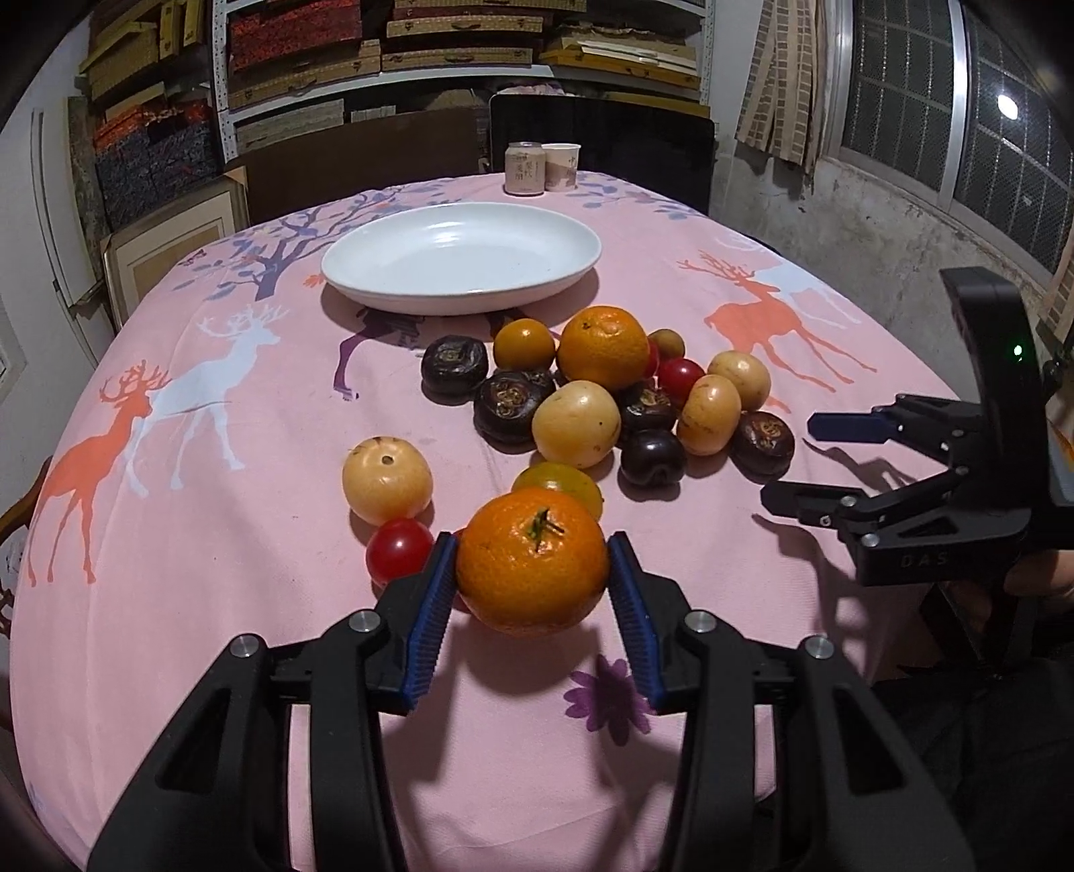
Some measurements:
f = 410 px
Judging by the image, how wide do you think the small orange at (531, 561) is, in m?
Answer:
0.043 metres
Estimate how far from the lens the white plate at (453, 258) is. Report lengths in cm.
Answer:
37.2 centimetres
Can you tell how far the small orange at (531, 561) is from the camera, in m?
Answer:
0.102 metres
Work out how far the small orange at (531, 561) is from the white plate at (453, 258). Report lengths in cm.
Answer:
35.0 centimetres
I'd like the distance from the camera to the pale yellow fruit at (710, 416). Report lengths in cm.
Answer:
19.0 centimetres
